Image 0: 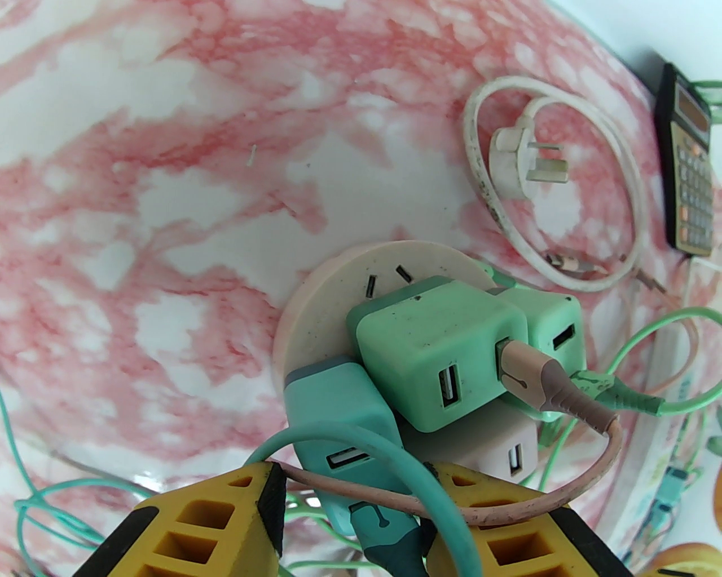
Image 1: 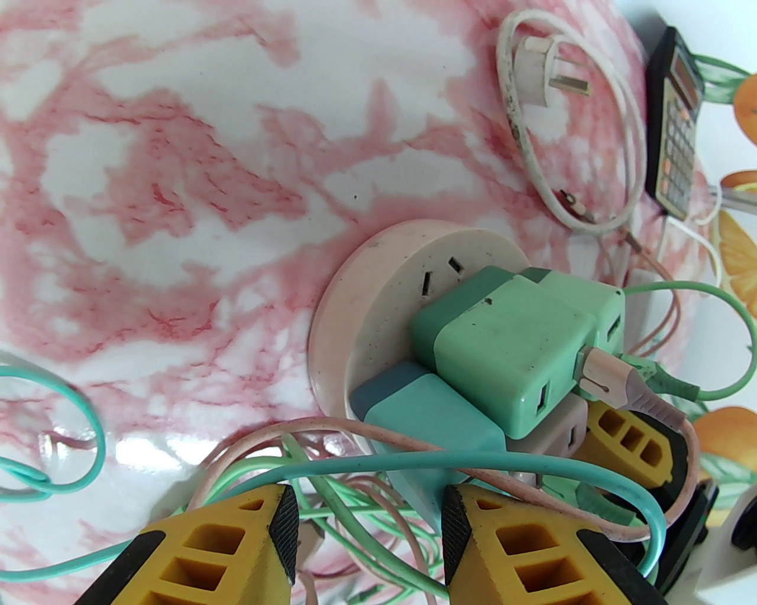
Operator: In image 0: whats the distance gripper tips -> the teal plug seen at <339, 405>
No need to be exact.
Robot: ~17 mm
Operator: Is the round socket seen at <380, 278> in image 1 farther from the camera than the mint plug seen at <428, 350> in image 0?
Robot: Yes
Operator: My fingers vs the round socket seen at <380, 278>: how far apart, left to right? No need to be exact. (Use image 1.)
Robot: Right 11 mm
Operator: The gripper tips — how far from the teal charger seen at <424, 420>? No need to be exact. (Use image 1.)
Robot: ~28 mm
